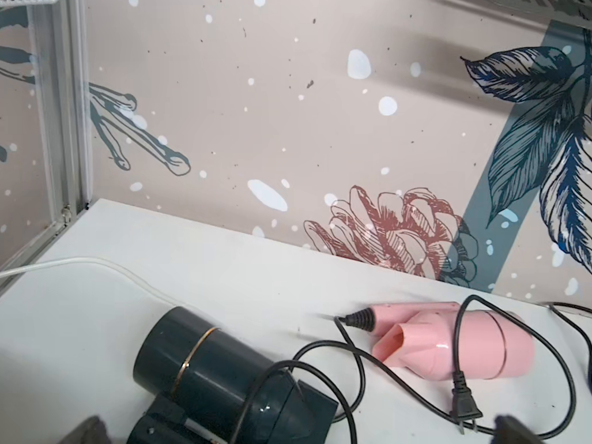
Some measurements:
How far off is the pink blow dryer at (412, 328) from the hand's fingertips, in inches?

12.0 in

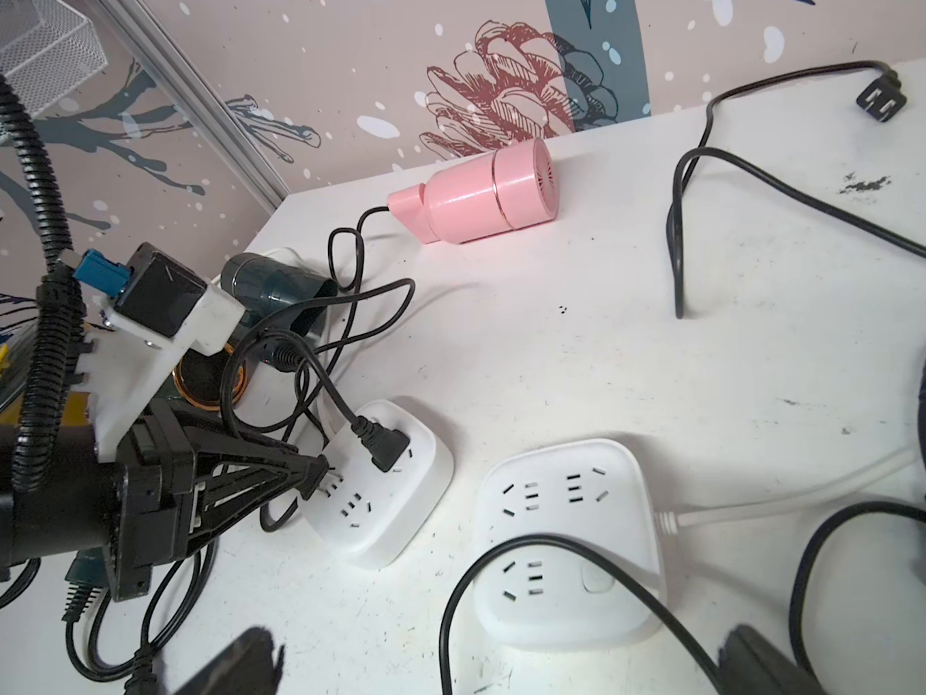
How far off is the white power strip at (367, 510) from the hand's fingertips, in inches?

8.9 in

